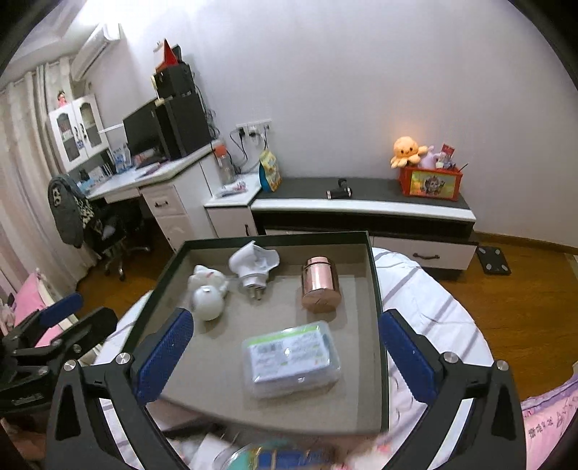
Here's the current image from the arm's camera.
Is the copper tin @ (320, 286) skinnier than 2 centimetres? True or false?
false

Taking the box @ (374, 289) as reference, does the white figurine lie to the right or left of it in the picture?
left

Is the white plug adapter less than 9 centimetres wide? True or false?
true

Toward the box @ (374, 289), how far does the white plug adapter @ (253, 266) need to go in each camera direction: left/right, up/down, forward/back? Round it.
13 centimetres to the right, 2 centimetres down, 7 centimetres back

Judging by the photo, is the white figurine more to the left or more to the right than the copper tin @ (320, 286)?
left

